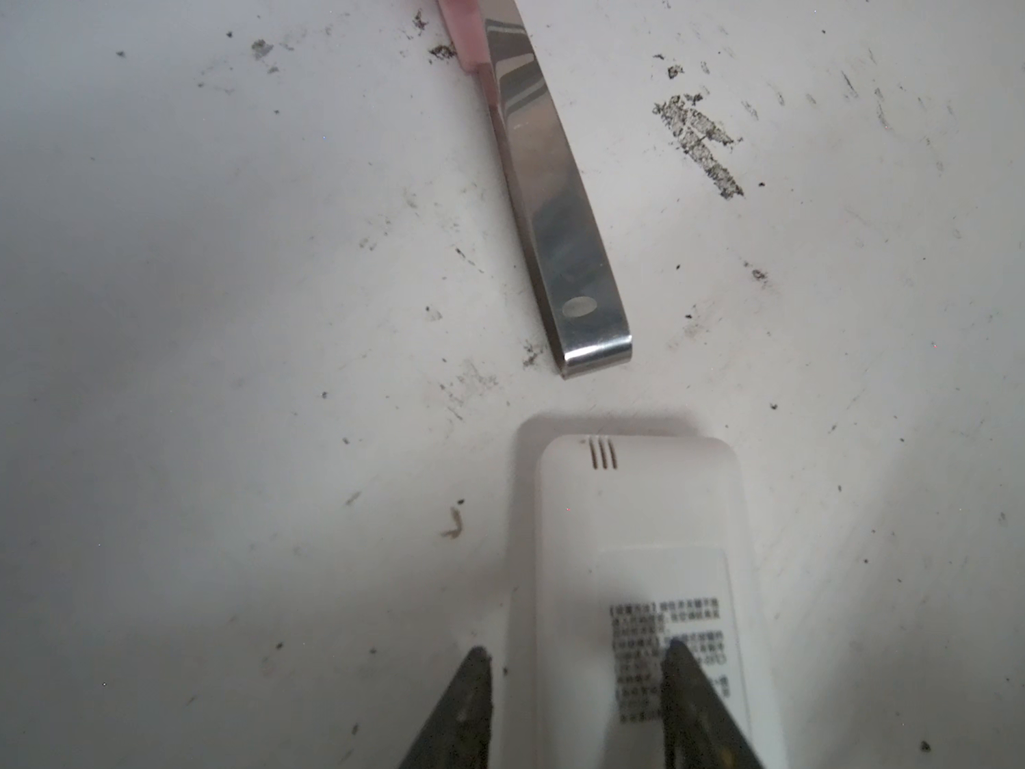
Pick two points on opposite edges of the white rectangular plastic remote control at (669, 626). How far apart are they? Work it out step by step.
Actual size: about 5.0 cm
Edge pixels: (535, 628), (755, 626)
Size in pixels = sqrt((755 - 535)^2 + (628 - 626)^2) = 220 px
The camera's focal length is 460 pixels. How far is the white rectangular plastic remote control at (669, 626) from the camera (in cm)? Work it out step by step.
Distance = focal length * actual size / size in pixels = 460 * 5.0 / 220 = 10.5 cm
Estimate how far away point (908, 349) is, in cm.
16.2
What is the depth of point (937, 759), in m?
0.12
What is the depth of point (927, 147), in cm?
20.2
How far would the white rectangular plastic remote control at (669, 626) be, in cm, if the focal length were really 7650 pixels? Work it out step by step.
Distance = focal length * actual size / size in pixels = 7650 * 5.0 / 220 = 173.9 cm
